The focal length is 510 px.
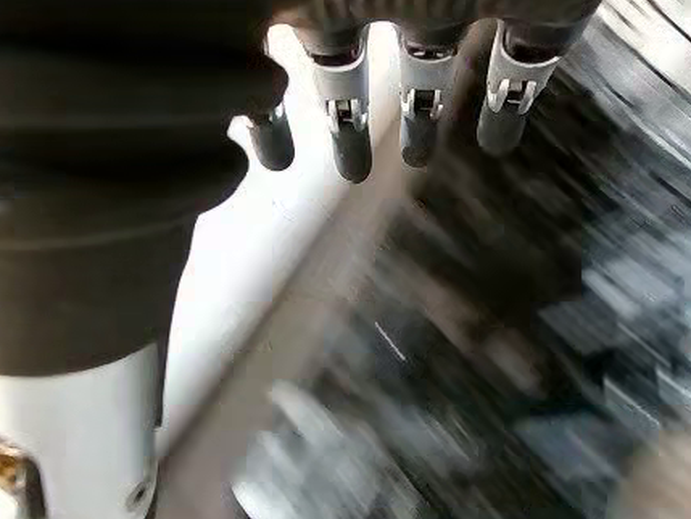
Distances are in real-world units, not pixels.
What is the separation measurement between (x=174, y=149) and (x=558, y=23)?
7.4 centimetres

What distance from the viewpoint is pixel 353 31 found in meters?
0.12

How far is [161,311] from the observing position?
0.07 metres

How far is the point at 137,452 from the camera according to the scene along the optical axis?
0.07 meters

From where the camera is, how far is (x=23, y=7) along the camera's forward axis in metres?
0.04

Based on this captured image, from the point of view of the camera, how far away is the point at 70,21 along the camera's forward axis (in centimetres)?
4.7

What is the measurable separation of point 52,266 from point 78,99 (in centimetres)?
1.7

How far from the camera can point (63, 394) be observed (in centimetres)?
6.1

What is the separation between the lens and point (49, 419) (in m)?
0.06

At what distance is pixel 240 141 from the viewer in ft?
0.65

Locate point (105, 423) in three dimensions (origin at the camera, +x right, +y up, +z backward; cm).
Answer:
(-3.1, -2.1, -6.6)

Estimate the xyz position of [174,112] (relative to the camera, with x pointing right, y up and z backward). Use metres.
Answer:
(-0.018, 0.015, -0.055)

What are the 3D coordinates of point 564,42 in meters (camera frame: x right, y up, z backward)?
(0.046, 0.045, -0.111)

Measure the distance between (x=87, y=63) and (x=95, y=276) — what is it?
2.1 cm

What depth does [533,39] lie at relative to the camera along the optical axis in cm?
10.9
